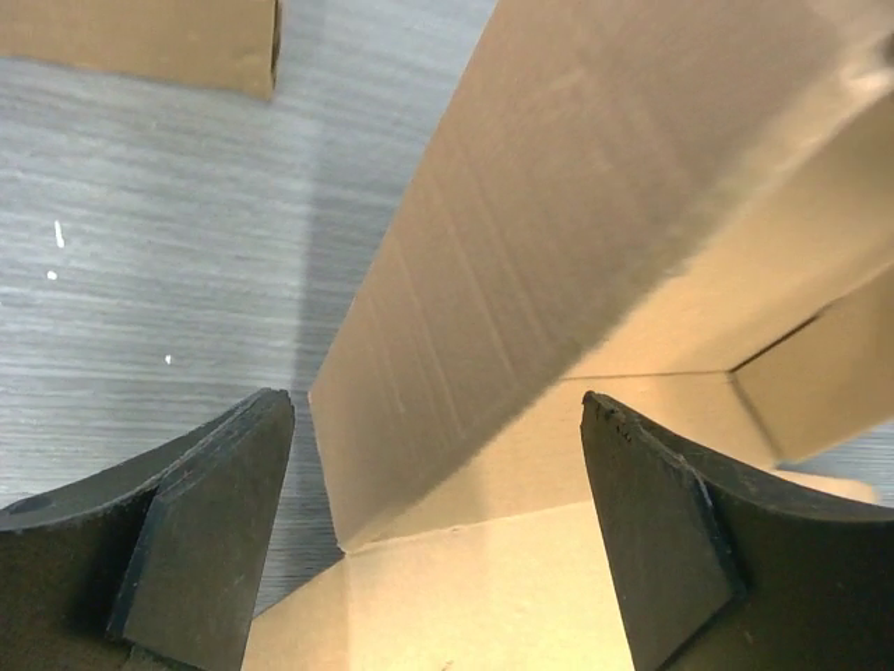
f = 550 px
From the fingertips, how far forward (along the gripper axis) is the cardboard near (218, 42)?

Approximately 16.2 centimeters.

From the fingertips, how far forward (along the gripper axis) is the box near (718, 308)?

Approximately 8.2 centimeters.

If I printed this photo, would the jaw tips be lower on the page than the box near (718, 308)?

Yes.

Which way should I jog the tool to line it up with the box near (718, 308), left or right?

Right.

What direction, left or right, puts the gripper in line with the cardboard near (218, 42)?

Left.

